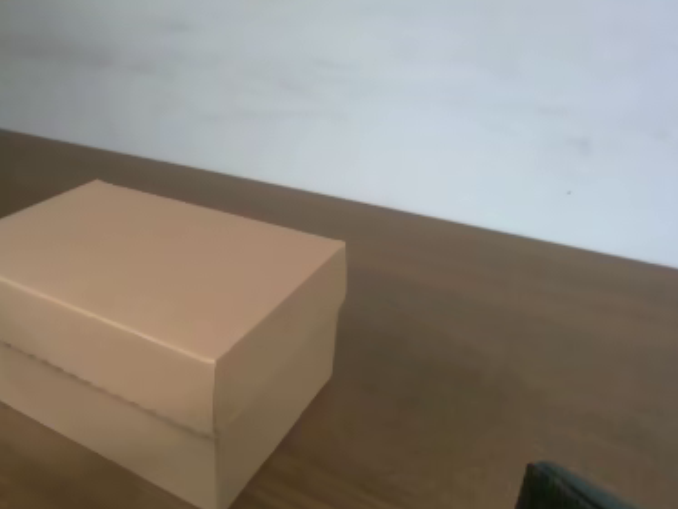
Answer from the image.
- The point at (657, 160): less than 20 centimeters from camera? (yes/no)
= no
- Where along the depth axis is the point at (251, 331), counting from the camera? Measure in centimeters. Leave out the unit.
= 25.9
- Give me the depth of the point at (13, 197). Measure in centimeters. Leave out the unit.
= 62.2
